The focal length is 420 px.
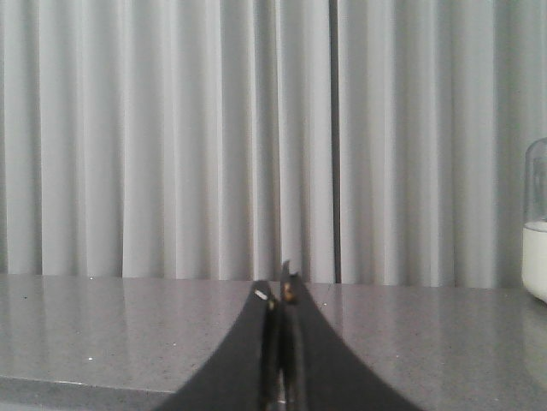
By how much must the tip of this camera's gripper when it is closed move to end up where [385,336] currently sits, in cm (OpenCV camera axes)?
(20.3, 22.1, 64.7)

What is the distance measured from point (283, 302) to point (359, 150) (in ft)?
3.520

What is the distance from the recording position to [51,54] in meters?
1.309

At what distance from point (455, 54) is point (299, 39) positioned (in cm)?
40.1

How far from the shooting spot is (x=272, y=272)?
122.7 cm

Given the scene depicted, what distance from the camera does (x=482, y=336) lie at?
74.9 centimetres

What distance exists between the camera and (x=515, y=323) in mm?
806

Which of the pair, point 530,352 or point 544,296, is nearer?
point 530,352

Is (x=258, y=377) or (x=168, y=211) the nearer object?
(x=258, y=377)

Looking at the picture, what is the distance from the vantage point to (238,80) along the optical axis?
1.187 meters

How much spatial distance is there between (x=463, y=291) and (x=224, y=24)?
0.933 metres

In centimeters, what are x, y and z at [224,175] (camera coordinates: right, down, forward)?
(-13.3, -5.7, 120.5)

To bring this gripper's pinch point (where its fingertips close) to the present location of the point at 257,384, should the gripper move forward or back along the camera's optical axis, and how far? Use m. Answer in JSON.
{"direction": "back", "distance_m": 0.049}

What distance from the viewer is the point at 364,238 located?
1165 millimetres

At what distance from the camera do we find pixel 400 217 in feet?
3.687

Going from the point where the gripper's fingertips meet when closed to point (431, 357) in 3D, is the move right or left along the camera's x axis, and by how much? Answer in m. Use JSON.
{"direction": "right", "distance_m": 0.251}

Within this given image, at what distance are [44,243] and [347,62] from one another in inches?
42.71

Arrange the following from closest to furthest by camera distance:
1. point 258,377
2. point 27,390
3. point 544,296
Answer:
1. point 258,377
2. point 27,390
3. point 544,296

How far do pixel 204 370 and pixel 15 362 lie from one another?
2.544 feet

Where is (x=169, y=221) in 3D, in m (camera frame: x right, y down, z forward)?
(-0.309, 0.078, 1.287)

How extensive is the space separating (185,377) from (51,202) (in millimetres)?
960

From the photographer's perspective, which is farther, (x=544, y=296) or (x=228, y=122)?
(x=228, y=122)

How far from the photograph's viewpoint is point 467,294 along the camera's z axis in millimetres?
1020

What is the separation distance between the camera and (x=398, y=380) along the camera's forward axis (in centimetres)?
59.8

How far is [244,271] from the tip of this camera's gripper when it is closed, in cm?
115.3

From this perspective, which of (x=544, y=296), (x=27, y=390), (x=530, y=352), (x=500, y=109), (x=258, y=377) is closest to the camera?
(x=258, y=377)

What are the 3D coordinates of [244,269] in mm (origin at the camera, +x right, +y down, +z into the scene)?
(-79, 218, 1249)
